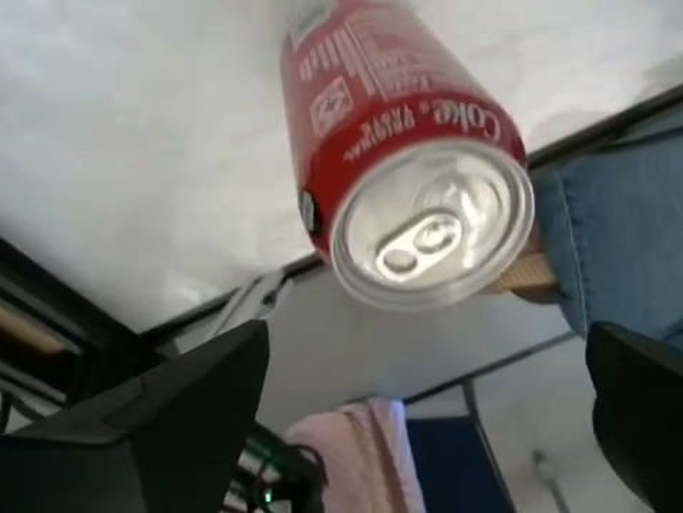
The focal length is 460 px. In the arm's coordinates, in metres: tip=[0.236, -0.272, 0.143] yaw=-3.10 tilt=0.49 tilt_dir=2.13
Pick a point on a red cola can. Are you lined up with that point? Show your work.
Red cola can: at (410, 185)
Spot straight below the gripper: (315, 97)
Error right in the image: about 0.007 m
Error up in the image: about 0.026 m (measured parallel to the ground, though from here the point appears below the landing spot)
Image right, in the arm's axes = (cos(yaw), sin(yaw)) = (cos(-3.10), sin(-3.10)) = (-0.999, -0.042)
Image up, in the arm's axes = (-sin(yaw), cos(yaw)) = (0.042, -0.999)
Move = error right * image right + error up * image up = 0.007 * (-0.999, -0.042) + 0.026 * (0.042, -0.999) = (-0.006, -0.026) m
Target = tip + move = (0.236, -0.272) + (-0.006, -0.026) = (0.230, -0.298) m
Distance to move = sqrt((-0.006)^2 + (-0.026)^2) = 0.027 m
Lined up (within 0.02 m)? 0.027 >= 0.02, so no
